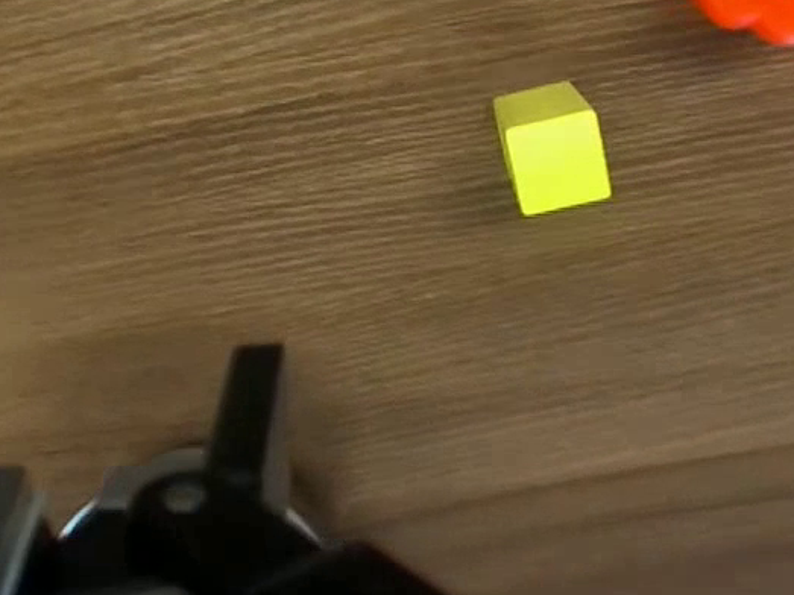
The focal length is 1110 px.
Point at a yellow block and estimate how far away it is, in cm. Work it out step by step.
Location: (547, 120)
Edge pixels: (539, 87), (566, 207)
Size in the image = √((566 − 539)² + (207 − 87)²) = 123 px
Physical size ≈ 4.7 cm
Depth = focal length × physical size ÷ size in the image = 1110 × 4.7 ÷ 123 = 42.4 cm
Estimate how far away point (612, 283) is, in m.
0.45
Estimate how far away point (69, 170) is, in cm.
43.9
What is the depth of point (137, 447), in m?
0.47
